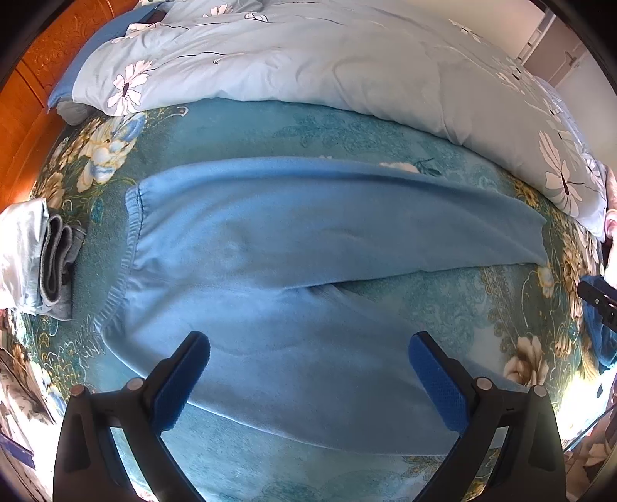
Prompt: Which lies at a shorter distance from the camera: pixel 113,190 or pixel 330,374?
A: pixel 113,190
B: pixel 330,374
Response: B

Prompt: How far into the scene is pixel 471,264, counting from the camera?
A: 17.0 cm
B: 25.7 cm
Response: B

Prompt: How much distance separates the camera from pixel 444,111?
A: 27.3 cm
B: 49.0 cm
Response: A

Prompt: What's the depth of pixel 441,208 in this frame?
A: 47.9 cm
B: 27.4 cm
Response: B

Prompt: how far away is pixel 164,438 from the camera in this shot
A: 19.1 cm
B: 12.8 cm
Response: A

Prompt: how far is it pixel 164,438 to pixel 444,111
A: 91.1 cm
B: 61.0 cm
Response: B

Prompt: Find the real distance, not the image one, between pixel 276,435 and pixel 330,374.
A: 4.6 cm
B: 9.2 cm
Response: B

Prompt: How far is pixel 441,208 to pixel 471,264?
A: 18.0 cm
B: 8.3 cm
C: 3.9 cm
Response: B

